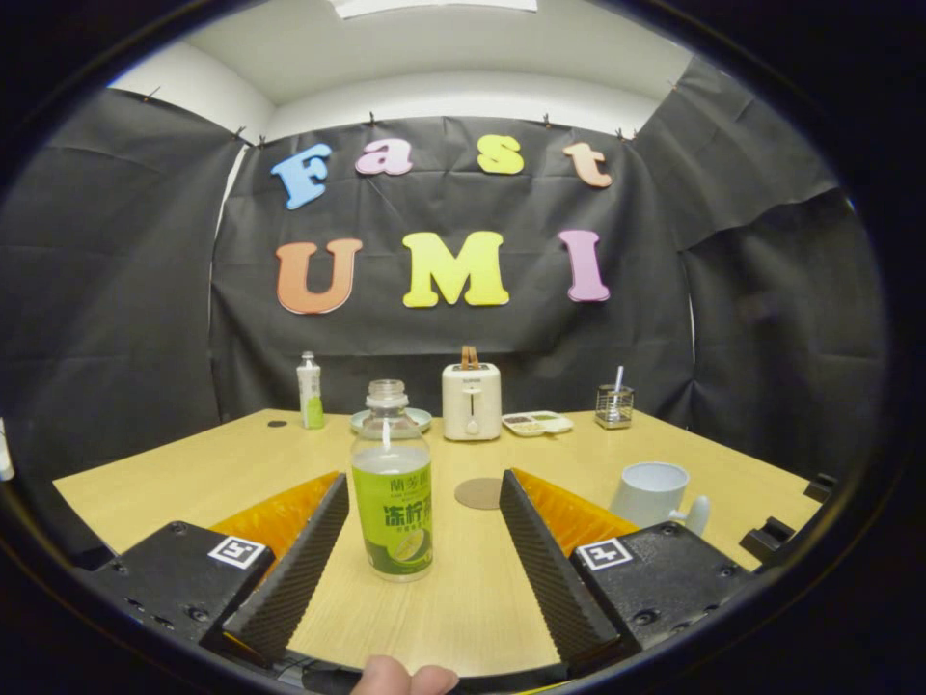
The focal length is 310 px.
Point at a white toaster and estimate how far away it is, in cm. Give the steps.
Location: (470, 403)
Opposite edges: (443, 401), (501, 401)
Size in pixels = 501 − 443 = 58 px
True size ≈ 11.8 cm
Depth = focal length × true size / size in pixels = 310 × 11.8 / 58 = 63.1 cm
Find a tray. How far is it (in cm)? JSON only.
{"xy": [537, 423], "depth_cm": 66.0}
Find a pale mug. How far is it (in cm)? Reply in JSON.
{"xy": [652, 495], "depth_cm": 18.9}
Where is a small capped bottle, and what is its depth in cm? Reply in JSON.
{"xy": [310, 390], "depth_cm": 68.7}
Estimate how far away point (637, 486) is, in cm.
20.6
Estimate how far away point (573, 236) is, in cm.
94.2
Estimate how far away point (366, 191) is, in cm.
98.0
